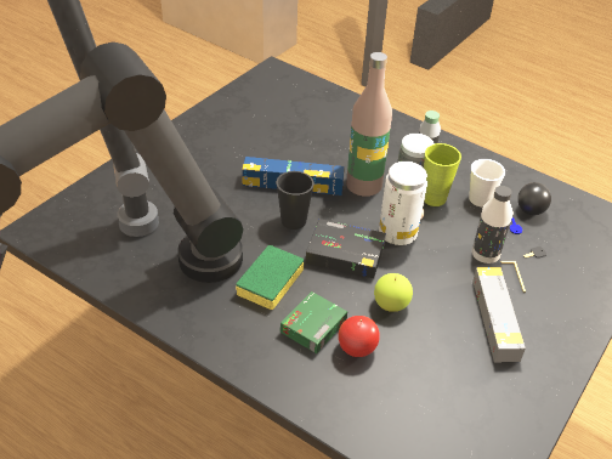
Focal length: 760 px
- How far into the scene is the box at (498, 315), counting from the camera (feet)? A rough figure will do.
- 4 feet
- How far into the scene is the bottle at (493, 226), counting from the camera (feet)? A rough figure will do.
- 4 feet
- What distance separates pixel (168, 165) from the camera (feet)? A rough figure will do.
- 4 feet
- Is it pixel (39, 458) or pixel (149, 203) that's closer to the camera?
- Pixel (149, 203)
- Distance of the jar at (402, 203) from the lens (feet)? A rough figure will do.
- 4 feet
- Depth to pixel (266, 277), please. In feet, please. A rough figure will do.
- 4 feet
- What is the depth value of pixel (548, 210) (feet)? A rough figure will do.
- 5 feet
